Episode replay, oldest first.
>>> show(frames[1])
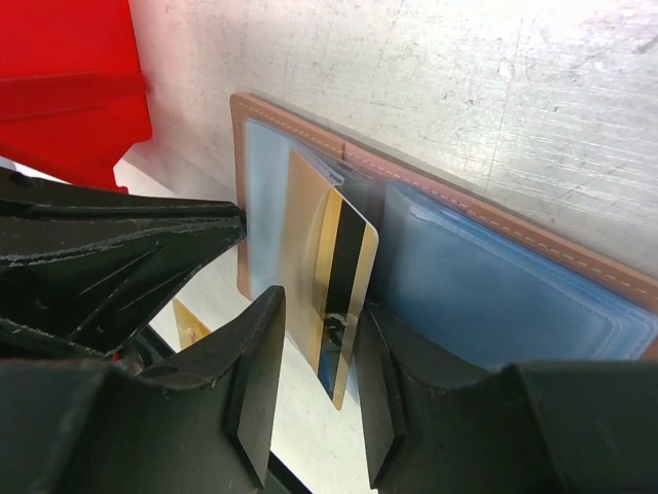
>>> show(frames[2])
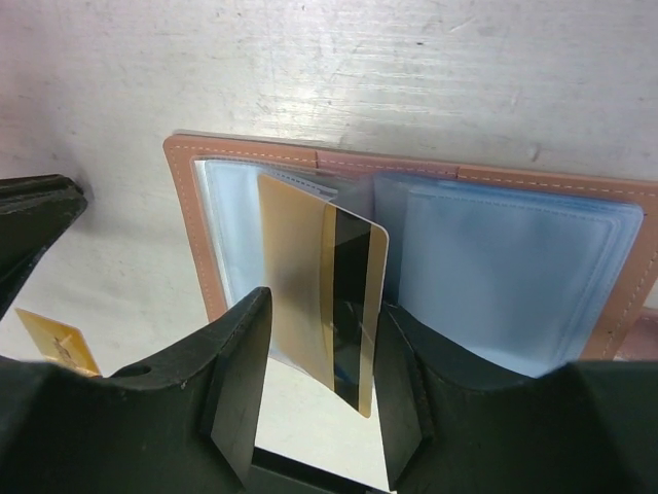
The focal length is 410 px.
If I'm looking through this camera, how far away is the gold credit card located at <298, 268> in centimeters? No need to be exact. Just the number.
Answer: 14
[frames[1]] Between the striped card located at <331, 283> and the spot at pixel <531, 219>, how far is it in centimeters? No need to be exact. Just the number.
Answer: 6
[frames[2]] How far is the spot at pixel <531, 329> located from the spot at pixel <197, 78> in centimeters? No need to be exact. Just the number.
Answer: 13
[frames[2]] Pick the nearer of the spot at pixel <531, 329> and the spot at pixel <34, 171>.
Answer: spot at pixel <531, 329>
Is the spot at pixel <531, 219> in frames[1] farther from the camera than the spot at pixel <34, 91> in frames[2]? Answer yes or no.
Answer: No
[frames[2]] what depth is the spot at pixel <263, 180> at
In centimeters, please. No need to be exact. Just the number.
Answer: 13
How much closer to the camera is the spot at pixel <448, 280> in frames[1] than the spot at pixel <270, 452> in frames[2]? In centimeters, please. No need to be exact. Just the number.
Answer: 16
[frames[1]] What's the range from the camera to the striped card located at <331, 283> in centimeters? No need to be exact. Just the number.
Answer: 13
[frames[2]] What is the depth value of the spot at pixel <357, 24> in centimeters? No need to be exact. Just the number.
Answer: 10
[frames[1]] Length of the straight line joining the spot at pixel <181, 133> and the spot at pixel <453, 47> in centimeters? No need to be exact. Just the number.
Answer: 15
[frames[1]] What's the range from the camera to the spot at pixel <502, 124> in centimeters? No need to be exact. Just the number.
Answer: 10
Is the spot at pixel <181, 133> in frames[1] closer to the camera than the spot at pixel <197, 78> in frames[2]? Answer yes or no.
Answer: No
